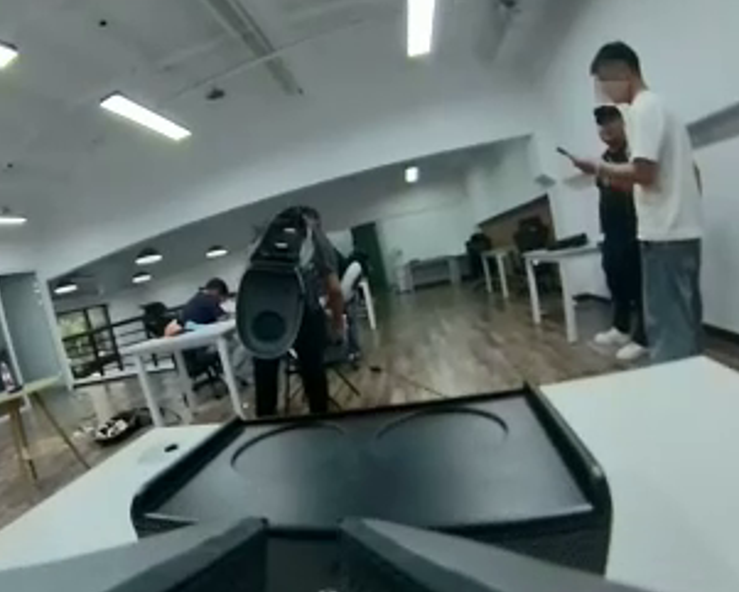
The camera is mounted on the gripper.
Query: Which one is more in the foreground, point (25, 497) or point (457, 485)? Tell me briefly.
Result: Looking at point (25, 497) and point (457, 485), what sits nearer the lens is point (457, 485).
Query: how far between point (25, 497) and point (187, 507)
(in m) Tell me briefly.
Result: Point (25, 497) and point (187, 507) sit about 2.77 metres from each other.
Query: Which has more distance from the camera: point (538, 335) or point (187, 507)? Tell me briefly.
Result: Of point (187, 507) and point (538, 335), the one with the larger depth is point (538, 335).
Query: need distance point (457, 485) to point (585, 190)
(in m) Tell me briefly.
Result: The distance from point (457, 485) to point (585, 190) is 4.25 metres.
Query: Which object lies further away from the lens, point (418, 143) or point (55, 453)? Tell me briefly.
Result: Checking point (418, 143) against point (55, 453), the farther from the camera turns out to be point (418, 143).
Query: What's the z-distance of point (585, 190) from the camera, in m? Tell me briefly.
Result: In camera coordinates, point (585, 190) has a depth of 3.62 metres.
